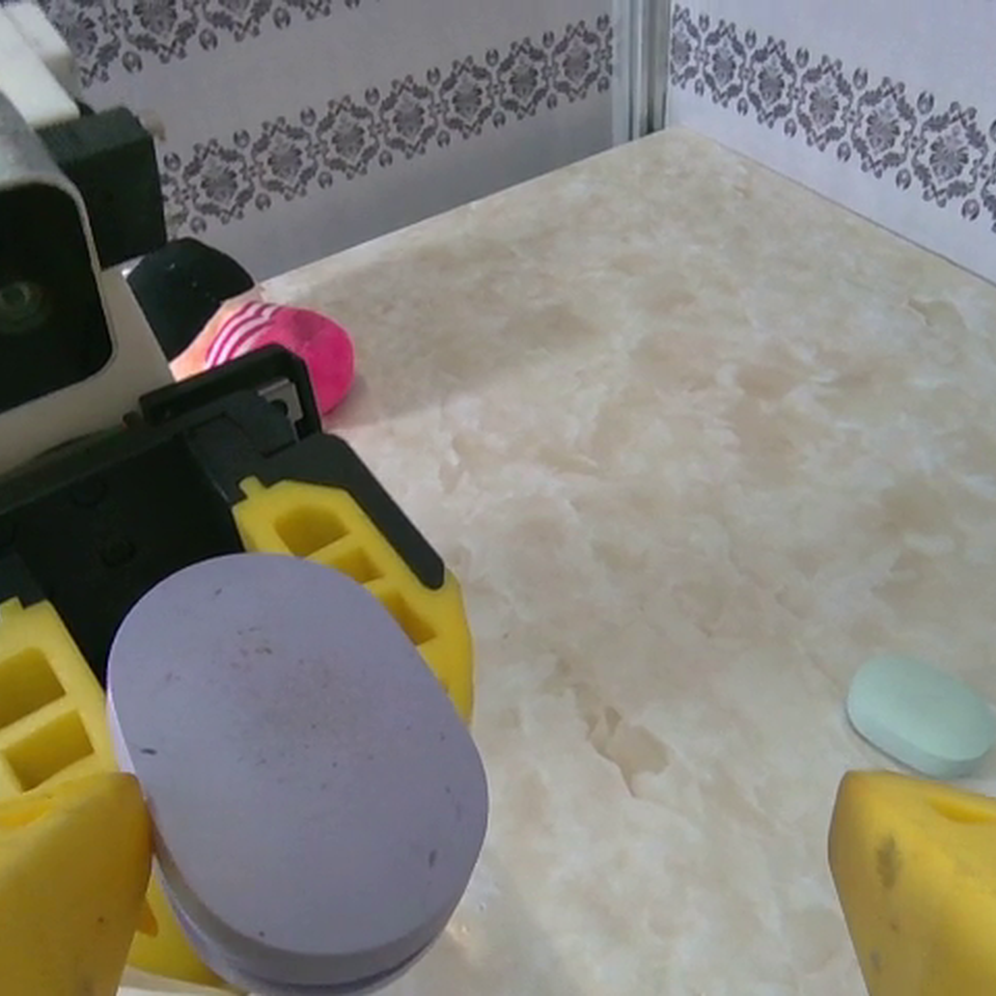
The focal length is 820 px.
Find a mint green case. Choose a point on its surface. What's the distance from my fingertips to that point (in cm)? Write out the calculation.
Where the fingertips would meet: at (493, 815), depth: about 9.3 cm
Mint green case: at (924, 714), depth: about 35.1 cm
Forward = object depth - fingertip depth = 35.1 - 9.3 = 25.8 cm
Right of the fingertips: about 18.8 cm
Down from the fingertips: about 5.5 cm
Total distance = sqrt(forward^2 + right^2 + down^2) = sqrt(25.8^2 + 18.8^2 + 5.5^2) = 32.4 cm
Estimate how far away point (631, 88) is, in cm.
80.9
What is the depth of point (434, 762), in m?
0.104
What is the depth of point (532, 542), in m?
0.474
